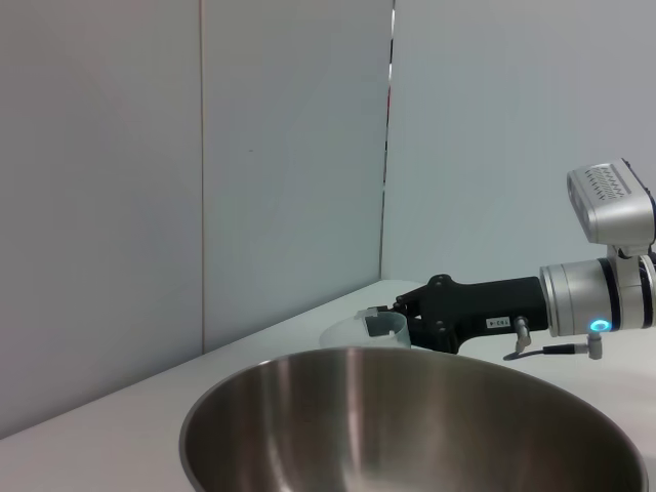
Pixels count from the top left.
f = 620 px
The camera depth at the spot at column 154, row 456 is 46 cm.
The straight-line distance between the spot at column 483, row 208 and the spot at column 616, row 85 is 23 cm.
For the spot at column 616, row 85 versus the spot at column 172, row 156, the deeper object is the spot at column 616, row 85.
Out of the spot at column 168, row 57 and the spot at column 483, row 208, closest to the camera is the spot at column 168, row 57.
The camera is separated from the spot at column 400, row 217 by 96 cm.
